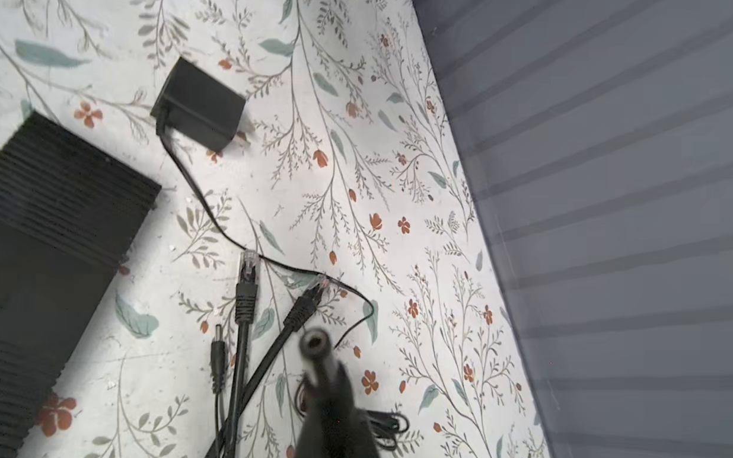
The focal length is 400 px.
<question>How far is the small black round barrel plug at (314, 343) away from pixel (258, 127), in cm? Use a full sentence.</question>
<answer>A string stretched from the small black round barrel plug at (314, 343) to pixel (258, 127) would measure 25.3 cm.</answer>
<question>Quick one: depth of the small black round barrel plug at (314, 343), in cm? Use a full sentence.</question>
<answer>The small black round barrel plug at (314, 343) sits 7.6 cm from the camera.</answer>
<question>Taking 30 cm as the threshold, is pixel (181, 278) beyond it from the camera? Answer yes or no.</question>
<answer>no</answer>
